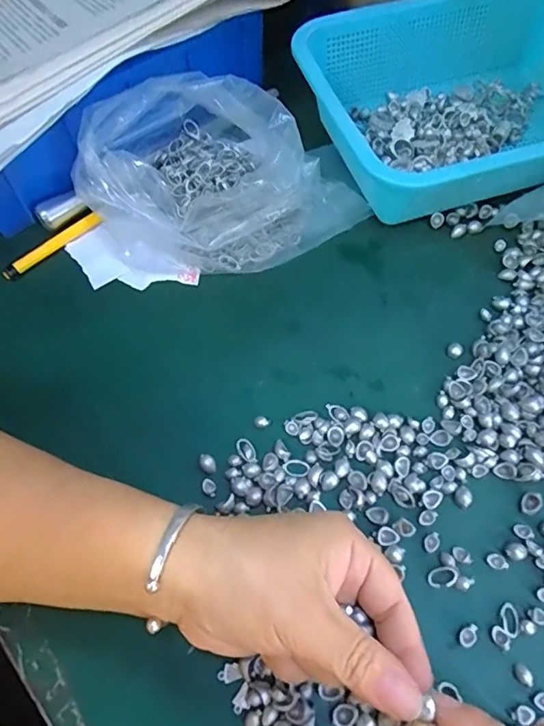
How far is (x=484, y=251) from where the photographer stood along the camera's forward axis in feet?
1.252

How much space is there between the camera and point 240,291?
0.371 m

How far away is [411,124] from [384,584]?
0.374m

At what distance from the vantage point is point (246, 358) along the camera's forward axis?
0.343 metres

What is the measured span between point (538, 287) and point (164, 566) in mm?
312

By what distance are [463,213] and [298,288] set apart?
145mm

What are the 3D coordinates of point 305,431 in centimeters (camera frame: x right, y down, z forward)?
(2.1, 4.2, 31.4)

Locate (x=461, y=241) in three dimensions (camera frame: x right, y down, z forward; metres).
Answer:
(0.146, -0.093, 0.387)

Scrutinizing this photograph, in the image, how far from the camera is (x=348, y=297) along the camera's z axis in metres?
0.367

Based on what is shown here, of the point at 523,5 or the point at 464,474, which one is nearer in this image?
the point at 464,474

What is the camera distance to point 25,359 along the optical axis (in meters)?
0.360

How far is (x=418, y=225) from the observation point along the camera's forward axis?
0.394m

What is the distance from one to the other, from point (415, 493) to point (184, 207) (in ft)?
0.814

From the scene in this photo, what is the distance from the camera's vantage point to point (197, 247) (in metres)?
0.369

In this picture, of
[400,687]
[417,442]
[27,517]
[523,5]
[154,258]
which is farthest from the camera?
[523,5]

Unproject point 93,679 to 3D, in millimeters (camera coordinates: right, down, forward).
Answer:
(-91, 161, 256)

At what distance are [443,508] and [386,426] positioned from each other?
0.057 meters

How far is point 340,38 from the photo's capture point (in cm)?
40.0

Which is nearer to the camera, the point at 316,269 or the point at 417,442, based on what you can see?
the point at 417,442

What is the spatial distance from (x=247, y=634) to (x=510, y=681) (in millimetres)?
151

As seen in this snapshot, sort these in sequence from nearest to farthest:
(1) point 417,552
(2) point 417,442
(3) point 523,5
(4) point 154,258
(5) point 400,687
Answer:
(5) point 400,687 → (1) point 417,552 → (2) point 417,442 → (4) point 154,258 → (3) point 523,5

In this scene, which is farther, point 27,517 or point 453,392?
point 453,392

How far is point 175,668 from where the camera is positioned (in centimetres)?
25.7
